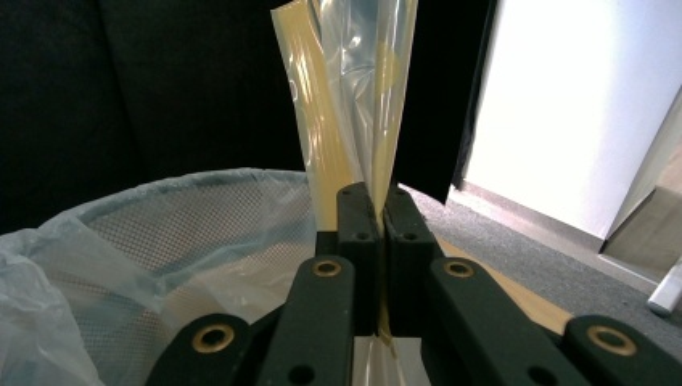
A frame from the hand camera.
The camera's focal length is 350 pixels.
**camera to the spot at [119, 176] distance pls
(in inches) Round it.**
44 in

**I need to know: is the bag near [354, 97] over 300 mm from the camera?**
no

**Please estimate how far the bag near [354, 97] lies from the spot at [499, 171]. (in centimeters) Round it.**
190 cm

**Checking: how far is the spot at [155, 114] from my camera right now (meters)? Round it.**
1.09 m

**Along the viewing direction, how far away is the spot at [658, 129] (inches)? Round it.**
51 in

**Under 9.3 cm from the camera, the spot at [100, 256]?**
no

